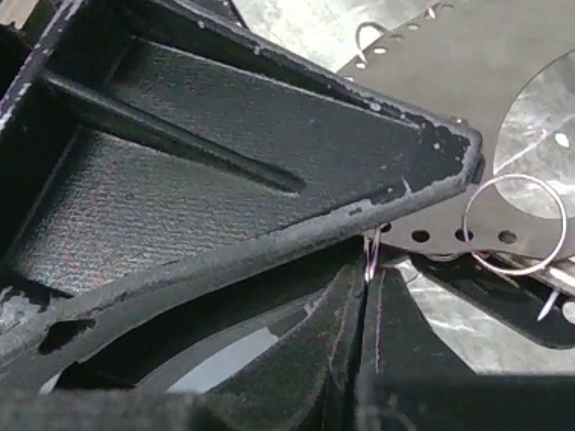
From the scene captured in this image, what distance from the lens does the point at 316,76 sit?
126 millimetres

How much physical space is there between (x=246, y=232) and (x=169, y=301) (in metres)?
0.018

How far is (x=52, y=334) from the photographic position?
0.115 m

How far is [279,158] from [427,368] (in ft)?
0.183

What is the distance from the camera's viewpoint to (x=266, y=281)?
0.152 metres

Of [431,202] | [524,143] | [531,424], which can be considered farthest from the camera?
[524,143]

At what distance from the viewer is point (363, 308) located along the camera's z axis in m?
0.114

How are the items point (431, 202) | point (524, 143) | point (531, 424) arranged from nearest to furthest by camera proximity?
point (531, 424)
point (431, 202)
point (524, 143)

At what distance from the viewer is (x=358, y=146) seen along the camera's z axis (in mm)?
124

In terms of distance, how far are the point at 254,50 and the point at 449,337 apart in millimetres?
313

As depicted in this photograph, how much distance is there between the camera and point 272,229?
0.122 m

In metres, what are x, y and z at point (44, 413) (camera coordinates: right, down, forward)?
(-0.012, 0.010, 0.036)

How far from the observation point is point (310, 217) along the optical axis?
122 millimetres

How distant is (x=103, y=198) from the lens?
5.09 inches

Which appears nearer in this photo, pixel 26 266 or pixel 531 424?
pixel 531 424

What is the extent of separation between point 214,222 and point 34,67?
40 mm

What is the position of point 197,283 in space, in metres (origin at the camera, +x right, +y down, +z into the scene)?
(-0.015, 0.012, 0.120)

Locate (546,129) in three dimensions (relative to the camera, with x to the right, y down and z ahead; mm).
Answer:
(135, -45, 325)

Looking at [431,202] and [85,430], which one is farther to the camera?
[431,202]

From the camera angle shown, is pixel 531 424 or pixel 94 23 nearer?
pixel 531 424

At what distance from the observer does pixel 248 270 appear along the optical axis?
4.86 inches

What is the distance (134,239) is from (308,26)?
11.61 inches

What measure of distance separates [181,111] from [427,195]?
0.050 m
